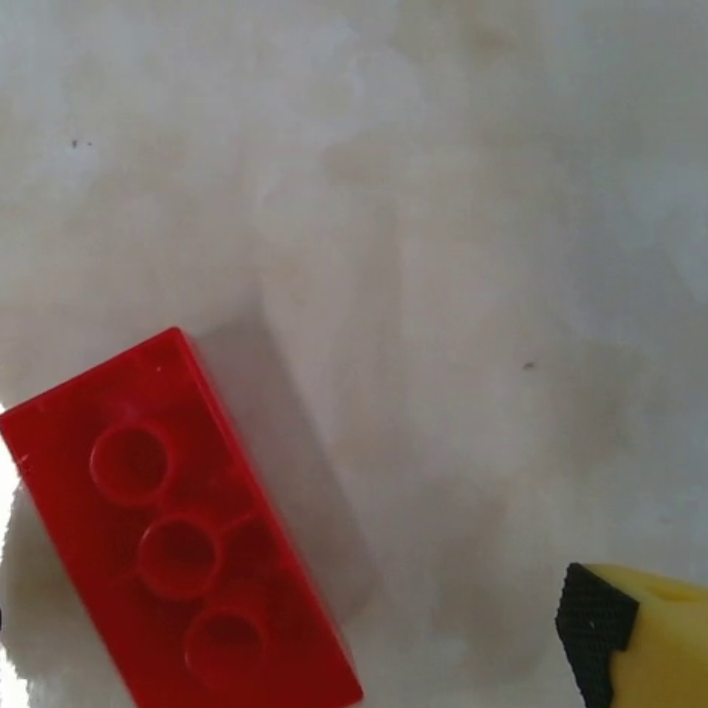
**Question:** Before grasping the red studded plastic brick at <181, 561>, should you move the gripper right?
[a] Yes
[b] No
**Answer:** b

